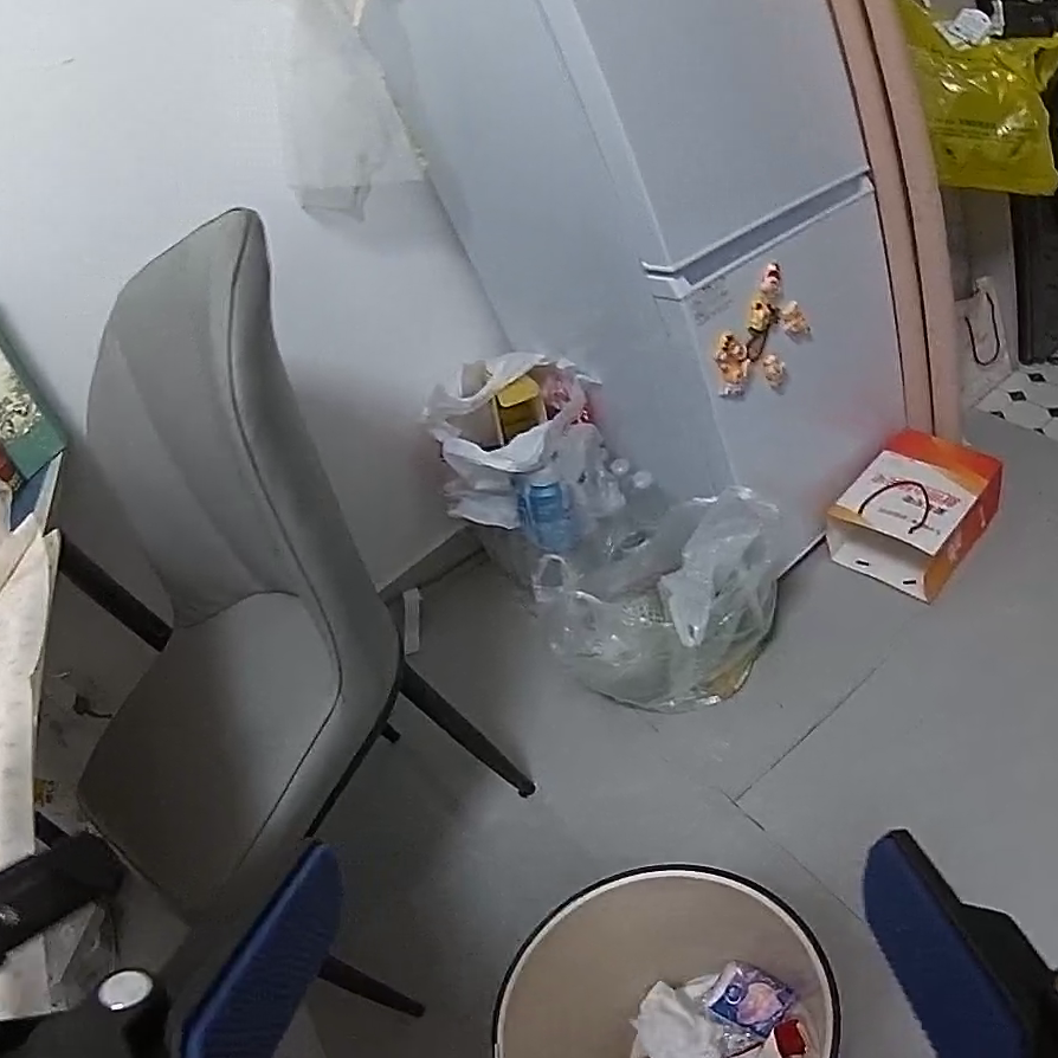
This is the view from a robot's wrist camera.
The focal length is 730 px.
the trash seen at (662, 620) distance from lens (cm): 101.3
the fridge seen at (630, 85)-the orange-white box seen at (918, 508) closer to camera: fridge
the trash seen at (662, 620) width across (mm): 338
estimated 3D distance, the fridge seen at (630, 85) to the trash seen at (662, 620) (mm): 698
